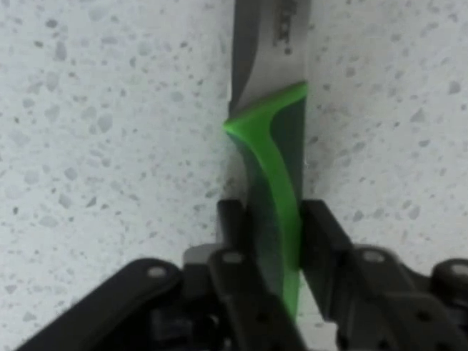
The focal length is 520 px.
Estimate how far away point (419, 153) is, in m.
0.17
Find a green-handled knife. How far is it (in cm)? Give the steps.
Pixel: (264, 126)
Opposite edges: (229, 117), (304, 120)
Span in pixels = √((304 − 229)² + (120 − 117)²) = 75 px
Real span ≈ 2.1 cm
Depth = focal length × real span / span in pixels = 520 × 2.1 / 75 = 14.6 cm
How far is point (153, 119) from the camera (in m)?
0.16
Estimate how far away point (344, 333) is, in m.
0.13
